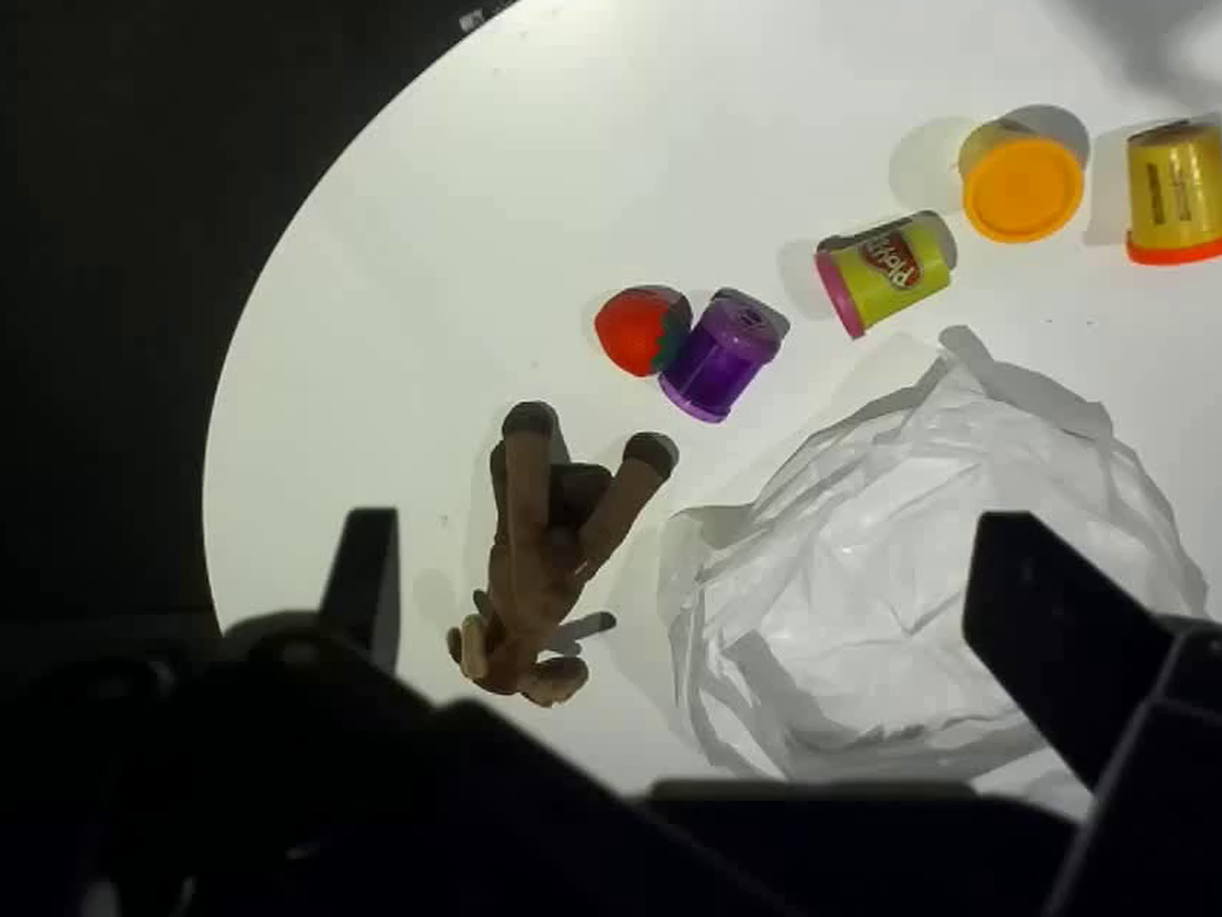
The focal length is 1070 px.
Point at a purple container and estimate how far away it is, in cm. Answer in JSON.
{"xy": [731, 345], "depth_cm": 57.9}
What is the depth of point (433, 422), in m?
0.69
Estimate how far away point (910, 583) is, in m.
0.67
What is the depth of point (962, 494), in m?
0.64
